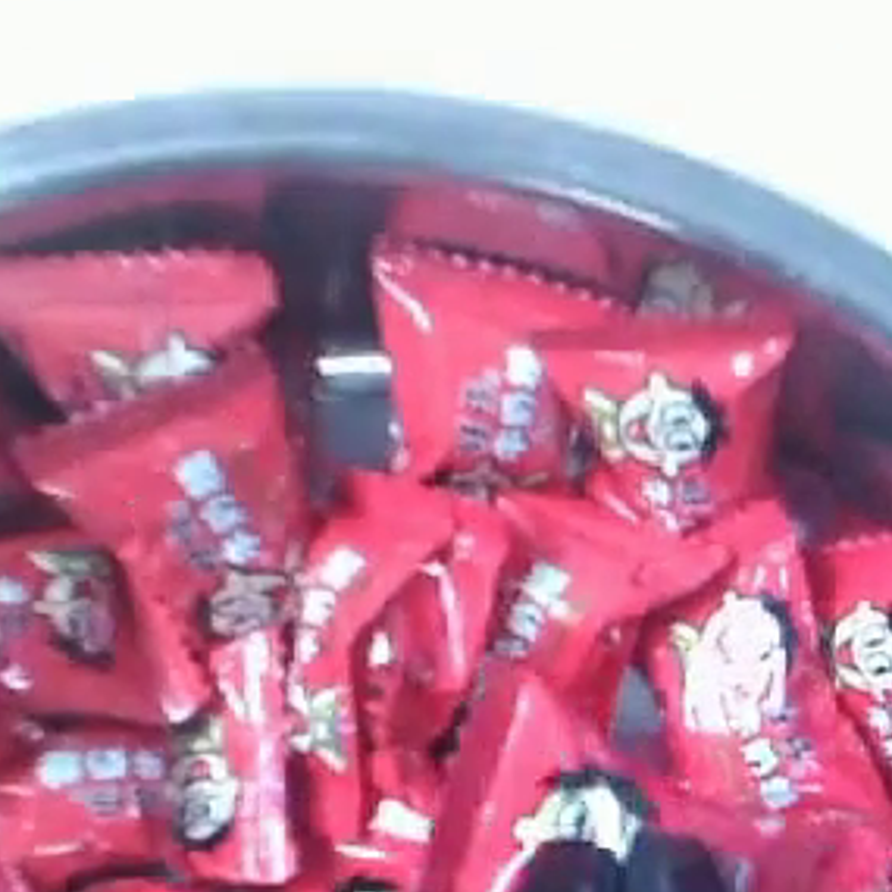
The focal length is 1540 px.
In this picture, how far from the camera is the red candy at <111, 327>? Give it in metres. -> The depth is 0.164 metres.
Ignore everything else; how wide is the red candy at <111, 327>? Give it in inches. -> It measures about 0.6 inches.
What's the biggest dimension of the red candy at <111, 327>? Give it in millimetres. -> About 26 millimetres.
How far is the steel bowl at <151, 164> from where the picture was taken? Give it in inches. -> 6.2 inches, roughly.
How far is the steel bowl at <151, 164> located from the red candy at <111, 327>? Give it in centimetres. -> I'd say 1.8 centimetres.
